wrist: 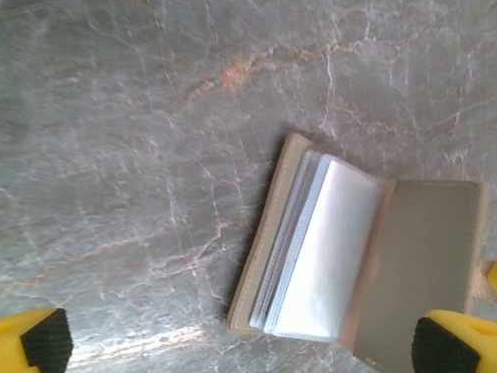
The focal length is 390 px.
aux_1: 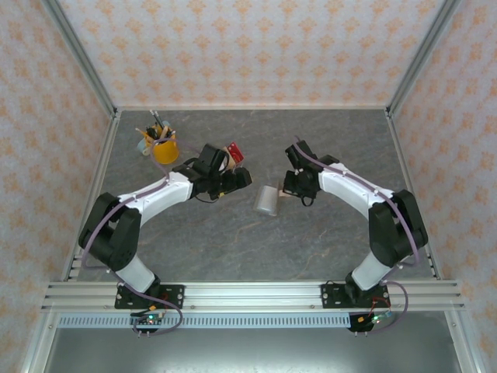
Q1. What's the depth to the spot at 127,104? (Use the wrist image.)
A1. approx. 15.5 cm

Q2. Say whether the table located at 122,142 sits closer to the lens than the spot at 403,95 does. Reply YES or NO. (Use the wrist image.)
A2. YES

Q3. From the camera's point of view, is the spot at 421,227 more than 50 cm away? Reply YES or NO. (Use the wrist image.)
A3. NO

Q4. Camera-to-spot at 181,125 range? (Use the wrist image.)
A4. approx. 17.0 cm

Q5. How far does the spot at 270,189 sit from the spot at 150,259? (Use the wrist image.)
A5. approx. 7.0 cm

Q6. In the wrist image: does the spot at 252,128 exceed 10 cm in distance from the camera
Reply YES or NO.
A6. YES

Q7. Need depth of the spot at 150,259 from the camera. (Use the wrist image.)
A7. approx. 17.0 cm

